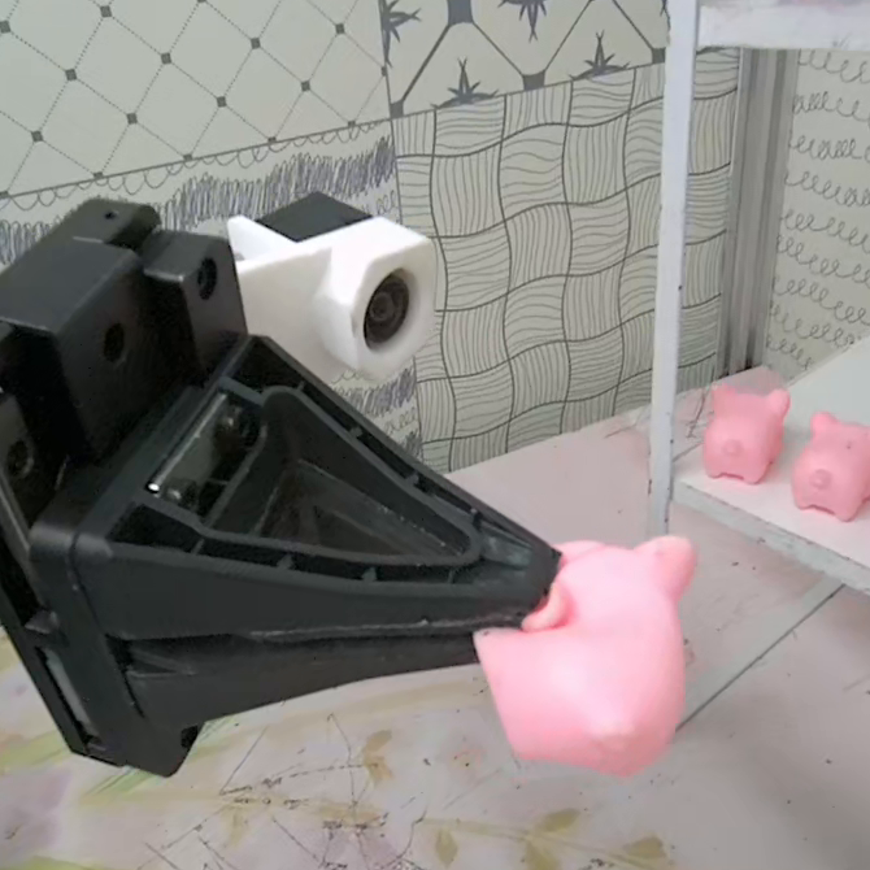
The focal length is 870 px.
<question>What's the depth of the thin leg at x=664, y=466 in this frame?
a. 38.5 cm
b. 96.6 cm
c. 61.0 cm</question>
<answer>a. 38.5 cm</answer>
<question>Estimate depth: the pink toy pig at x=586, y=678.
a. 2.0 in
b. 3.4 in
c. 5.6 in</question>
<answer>c. 5.6 in</answer>
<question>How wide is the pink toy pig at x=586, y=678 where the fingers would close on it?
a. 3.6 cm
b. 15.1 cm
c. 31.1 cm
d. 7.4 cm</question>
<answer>a. 3.6 cm</answer>
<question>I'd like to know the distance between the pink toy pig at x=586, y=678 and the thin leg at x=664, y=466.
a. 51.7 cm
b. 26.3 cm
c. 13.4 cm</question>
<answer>b. 26.3 cm</answer>
